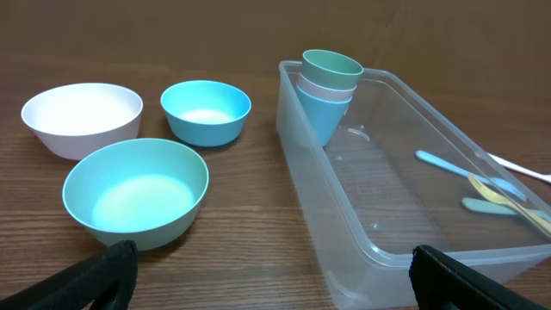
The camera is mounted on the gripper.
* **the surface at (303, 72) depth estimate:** 34.6cm
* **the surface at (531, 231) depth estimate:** 23.5cm
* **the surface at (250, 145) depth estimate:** 39.7cm
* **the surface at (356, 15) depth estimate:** 56.0cm
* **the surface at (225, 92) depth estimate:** 43.0cm
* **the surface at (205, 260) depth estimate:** 25.1cm
